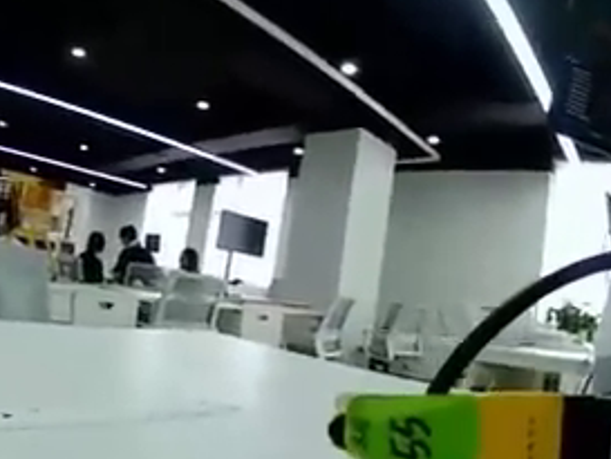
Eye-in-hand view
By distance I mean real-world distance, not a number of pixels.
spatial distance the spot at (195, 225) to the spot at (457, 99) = 3.62 m
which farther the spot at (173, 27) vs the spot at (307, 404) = the spot at (173, 27)
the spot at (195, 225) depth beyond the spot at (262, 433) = 5.67 m
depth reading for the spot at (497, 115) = 4.24 m
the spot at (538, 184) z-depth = 4.88 m
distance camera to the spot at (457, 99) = 4.14 m
